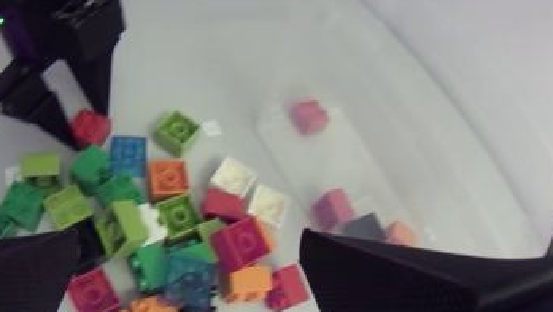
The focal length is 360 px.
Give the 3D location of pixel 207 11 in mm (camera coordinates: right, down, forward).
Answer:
(-93, -207, 484)

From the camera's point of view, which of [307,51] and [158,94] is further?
[158,94]

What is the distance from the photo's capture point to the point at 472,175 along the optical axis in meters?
0.336

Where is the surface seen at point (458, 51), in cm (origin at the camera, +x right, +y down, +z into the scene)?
(19.1, -10.1, 32.6)

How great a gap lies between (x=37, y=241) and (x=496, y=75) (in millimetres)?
372

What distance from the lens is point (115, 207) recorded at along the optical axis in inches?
8.91

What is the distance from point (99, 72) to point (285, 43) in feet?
0.522

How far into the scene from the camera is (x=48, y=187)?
254mm

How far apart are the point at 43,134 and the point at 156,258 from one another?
0.552 feet

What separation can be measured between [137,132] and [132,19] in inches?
7.42

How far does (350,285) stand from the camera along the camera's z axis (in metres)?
0.079

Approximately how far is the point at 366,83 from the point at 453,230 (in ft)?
0.353

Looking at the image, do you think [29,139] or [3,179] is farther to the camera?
[29,139]

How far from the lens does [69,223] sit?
23.7 centimetres

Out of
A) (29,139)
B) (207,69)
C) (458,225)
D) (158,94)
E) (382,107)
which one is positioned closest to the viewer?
(458,225)

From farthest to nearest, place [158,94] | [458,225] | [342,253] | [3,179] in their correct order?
[158,94] → [3,179] → [458,225] → [342,253]

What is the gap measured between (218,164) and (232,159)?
0.025m

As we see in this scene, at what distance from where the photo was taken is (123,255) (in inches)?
9.32

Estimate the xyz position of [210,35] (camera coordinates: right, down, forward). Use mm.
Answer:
(-83, -159, 453)

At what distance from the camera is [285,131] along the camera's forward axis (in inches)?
13.37

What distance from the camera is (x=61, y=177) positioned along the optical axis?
0.890 ft

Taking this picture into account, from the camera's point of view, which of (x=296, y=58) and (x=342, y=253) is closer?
(x=342, y=253)

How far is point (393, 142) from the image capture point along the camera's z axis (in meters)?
0.227
